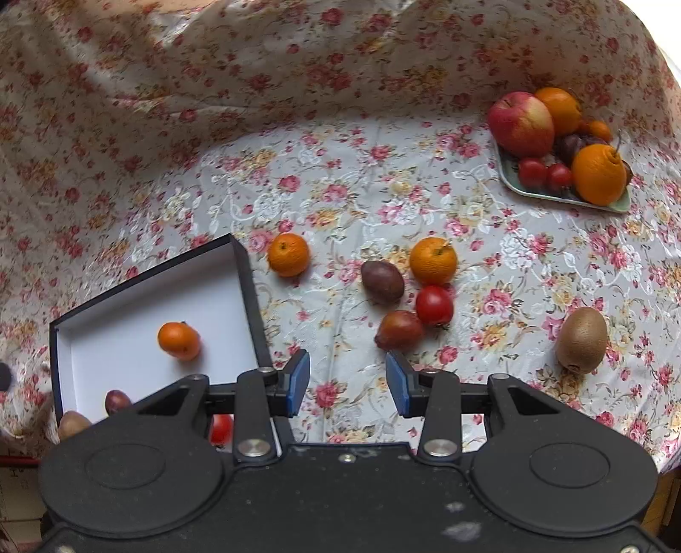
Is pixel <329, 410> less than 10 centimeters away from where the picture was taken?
No
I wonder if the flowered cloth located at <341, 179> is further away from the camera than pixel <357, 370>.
Yes
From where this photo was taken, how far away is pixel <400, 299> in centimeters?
28.4 centimeters
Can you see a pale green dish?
Yes
